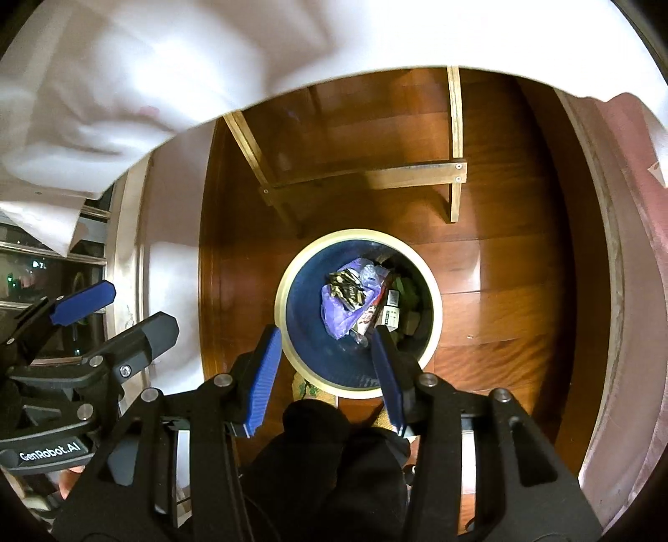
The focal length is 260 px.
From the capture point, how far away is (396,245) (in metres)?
0.330

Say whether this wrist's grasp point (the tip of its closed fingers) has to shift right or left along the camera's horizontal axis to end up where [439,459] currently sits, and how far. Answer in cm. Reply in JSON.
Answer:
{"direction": "right", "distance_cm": 2.6}

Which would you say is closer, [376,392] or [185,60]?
[185,60]

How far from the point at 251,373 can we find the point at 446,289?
0.543 m

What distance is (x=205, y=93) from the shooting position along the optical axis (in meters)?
0.083

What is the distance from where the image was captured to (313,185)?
472 millimetres

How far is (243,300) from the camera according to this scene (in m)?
0.708

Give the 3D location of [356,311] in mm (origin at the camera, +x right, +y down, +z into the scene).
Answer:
(59, 87, 460)

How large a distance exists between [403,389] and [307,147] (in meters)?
0.744

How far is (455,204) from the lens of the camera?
47.8 cm

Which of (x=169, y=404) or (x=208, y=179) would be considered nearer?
(x=169, y=404)

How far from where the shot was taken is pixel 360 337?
474 millimetres

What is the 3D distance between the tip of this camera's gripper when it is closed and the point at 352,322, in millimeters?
346

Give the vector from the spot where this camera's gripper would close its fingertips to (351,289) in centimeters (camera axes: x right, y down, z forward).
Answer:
(4.8, 1.2, 32.9)

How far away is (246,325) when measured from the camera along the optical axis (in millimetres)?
698

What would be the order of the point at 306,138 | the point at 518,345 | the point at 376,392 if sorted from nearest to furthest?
the point at 376,392 < the point at 518,345 < the point at 306,138

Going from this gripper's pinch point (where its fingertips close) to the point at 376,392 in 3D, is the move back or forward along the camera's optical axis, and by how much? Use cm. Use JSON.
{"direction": "forward", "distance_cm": 20.3}

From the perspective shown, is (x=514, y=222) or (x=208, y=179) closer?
(x=514, y=222)

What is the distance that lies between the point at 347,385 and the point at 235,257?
1.680 feet

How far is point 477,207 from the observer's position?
51.9 centimetres

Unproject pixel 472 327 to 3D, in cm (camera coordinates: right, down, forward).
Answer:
(33.9, 14.7, 50.8)

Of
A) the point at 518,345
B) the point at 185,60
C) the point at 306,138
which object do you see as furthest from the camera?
the point at 306,138

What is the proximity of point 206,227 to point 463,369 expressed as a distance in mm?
787

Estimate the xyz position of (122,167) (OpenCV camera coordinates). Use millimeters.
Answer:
(-143, -68, 134)

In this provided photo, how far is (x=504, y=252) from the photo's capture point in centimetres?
48.7

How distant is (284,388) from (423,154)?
2.351ft

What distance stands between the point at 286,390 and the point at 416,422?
658mm
